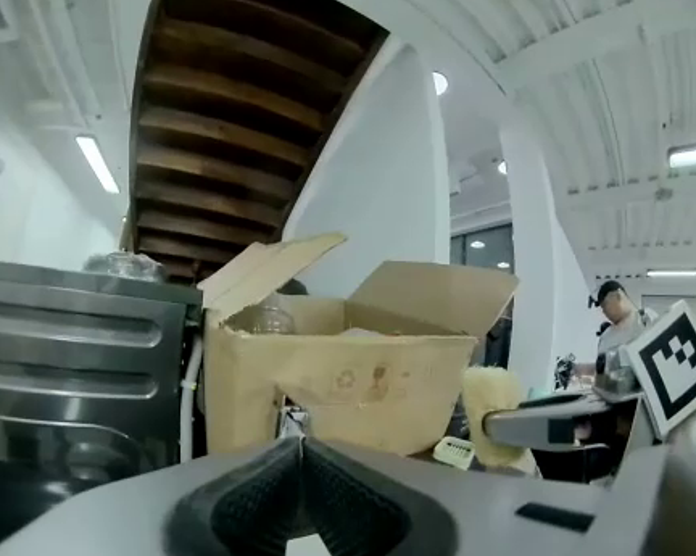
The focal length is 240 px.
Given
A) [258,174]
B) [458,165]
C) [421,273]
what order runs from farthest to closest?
[458,165]
[258,174]
[421,273]

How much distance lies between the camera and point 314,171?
1768 millimetres

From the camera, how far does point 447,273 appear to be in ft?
2.598

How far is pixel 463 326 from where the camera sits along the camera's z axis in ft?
1.913

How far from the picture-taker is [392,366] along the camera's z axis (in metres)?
0.389

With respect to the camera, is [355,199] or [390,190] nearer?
[390,190]

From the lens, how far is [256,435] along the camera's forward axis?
28.3 cm

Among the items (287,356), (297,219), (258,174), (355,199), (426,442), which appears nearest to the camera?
(287,356)

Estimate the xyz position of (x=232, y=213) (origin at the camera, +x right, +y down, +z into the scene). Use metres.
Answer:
(-0.856, -0.520, 1.723)

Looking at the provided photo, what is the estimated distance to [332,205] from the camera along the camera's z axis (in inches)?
61.85

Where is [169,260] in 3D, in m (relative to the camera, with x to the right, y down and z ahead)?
(-1.571, -0.215, 1.830)

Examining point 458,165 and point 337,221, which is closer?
point 337,221

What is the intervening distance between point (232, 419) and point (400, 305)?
607 mm

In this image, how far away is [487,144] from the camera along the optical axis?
224.0 cm

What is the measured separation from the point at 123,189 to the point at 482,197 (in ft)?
14.821

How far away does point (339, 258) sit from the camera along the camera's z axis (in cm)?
137.6

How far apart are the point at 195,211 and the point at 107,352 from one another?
1739 millimetres

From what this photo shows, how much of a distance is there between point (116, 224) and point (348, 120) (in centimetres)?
302.8

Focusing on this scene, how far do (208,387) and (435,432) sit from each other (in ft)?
1.613

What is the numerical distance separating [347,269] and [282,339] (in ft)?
3.270

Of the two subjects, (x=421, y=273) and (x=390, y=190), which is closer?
(x=421, y=273)

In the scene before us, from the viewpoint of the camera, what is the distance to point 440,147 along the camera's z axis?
1.007m

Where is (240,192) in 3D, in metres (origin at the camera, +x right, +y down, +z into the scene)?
(-0.783, -0.675, 1.717)
